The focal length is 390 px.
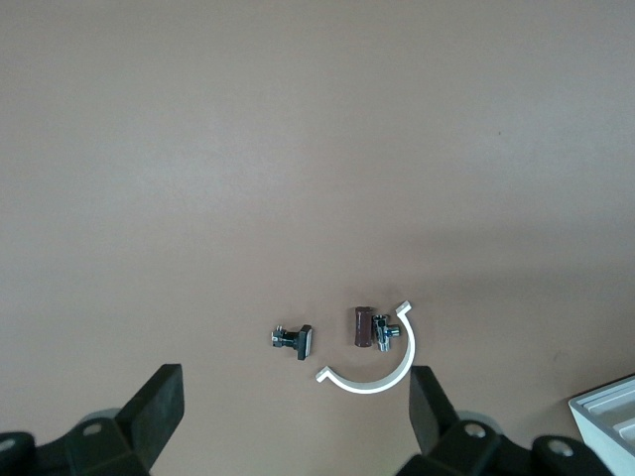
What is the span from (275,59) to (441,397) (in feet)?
1.94

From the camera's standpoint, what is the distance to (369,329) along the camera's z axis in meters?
0.63

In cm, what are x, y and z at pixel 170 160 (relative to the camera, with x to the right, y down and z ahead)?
(-24.4, -13.4, 62.3)

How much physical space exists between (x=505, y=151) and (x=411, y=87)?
180mm

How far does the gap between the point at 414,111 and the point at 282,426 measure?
577mm

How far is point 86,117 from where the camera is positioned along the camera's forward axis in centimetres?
61.8

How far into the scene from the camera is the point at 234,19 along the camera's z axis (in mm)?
594

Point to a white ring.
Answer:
(399, 376)

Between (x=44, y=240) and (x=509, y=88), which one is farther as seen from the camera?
(x=44, y=240)

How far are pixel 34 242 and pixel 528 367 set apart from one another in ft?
2.83

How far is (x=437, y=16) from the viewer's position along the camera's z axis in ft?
1.92

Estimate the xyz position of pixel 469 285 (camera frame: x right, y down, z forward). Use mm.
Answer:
(246, 71, 634)

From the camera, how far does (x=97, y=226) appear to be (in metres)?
0.64

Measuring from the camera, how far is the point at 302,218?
0.63 meters

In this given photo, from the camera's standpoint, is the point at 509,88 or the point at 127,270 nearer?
the point at 509,88

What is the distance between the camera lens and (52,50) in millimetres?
606

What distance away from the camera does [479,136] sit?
60.5 cm

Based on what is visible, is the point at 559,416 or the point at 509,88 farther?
the point at 559,416
